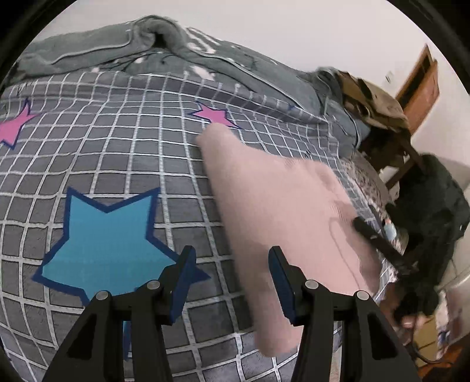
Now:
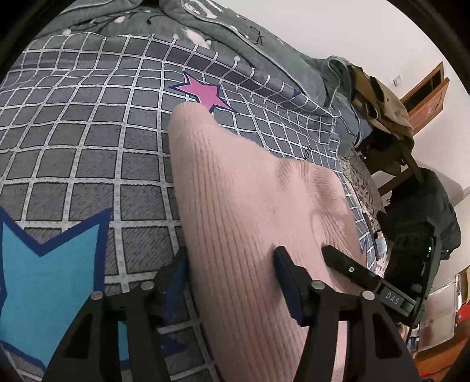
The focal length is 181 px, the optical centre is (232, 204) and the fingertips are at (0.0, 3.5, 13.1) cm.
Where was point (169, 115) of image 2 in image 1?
[193, 134]
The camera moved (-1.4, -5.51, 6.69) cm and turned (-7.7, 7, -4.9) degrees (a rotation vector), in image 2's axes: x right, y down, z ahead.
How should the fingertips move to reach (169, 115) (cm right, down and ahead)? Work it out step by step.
Same point in image 1: (193, 134)
Lens distortion: too large to triangulate
Depth ≈ 19.9 cm
Right of the camera ≈ -7.8 cm
Down from the camera ≈ -11.3 cm
Offset = (right, down, depth) - fingertips = (-7.8, -11.3, 19.9) - (0.0, 3.5, 13.1) = (-7.8, -14.8, 6.8) cm
Would closing now pinch that exact spot? no
